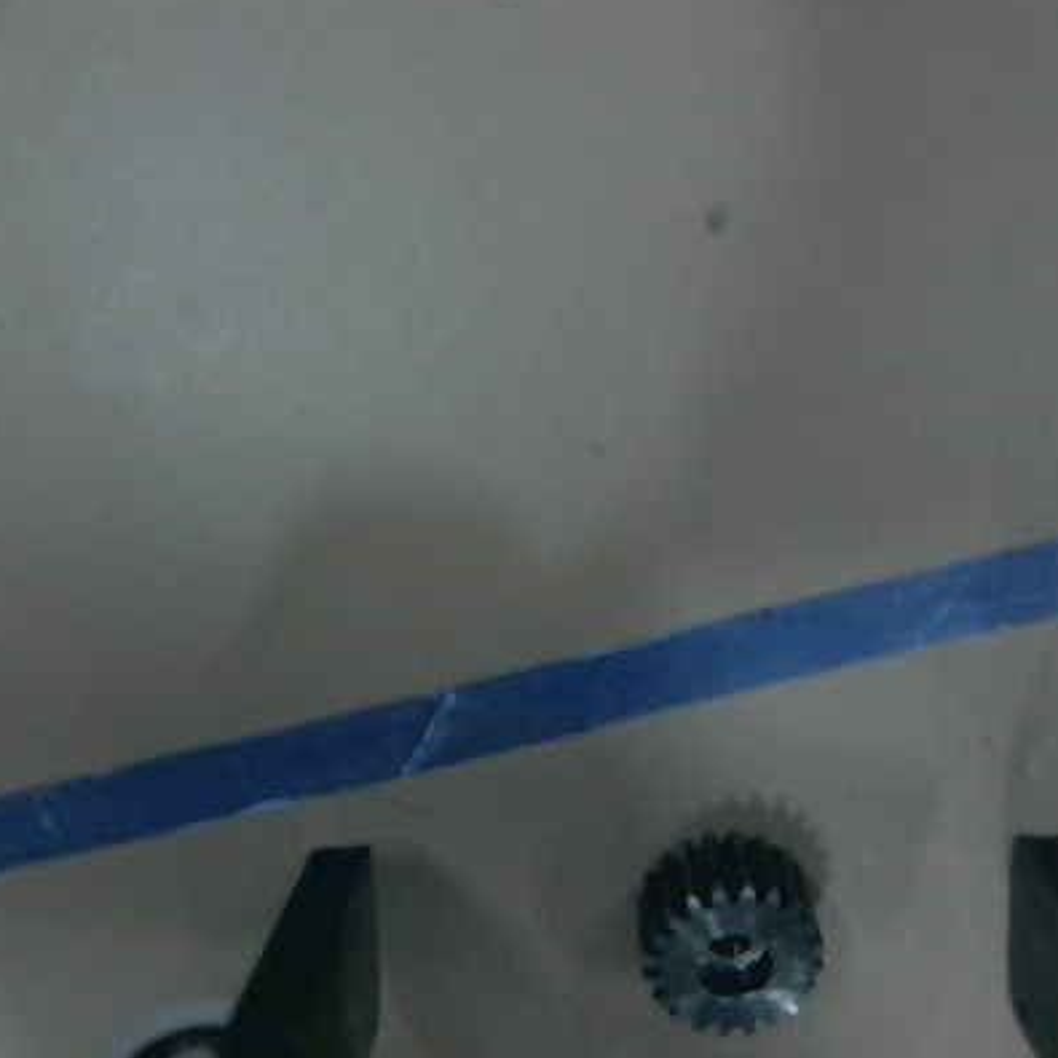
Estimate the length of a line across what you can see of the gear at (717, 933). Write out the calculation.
Physical span ≈ 2.1 cm
Edges: (641, 933), (818, 933)
Span in pixels = 818 − 641 = 177 px
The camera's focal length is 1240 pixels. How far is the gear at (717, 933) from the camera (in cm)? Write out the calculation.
Distance = focal length × physical span / span in pixels = 1240 × 2.1 / 177 = 14.7 cm
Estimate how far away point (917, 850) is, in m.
0.157
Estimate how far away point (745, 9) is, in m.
0.127
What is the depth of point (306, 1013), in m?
0.116
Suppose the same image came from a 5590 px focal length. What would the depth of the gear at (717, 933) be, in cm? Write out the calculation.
Distance = focal length × physical span / span in pixels = 5590 × 2.1 / 177 = 66.3 cm
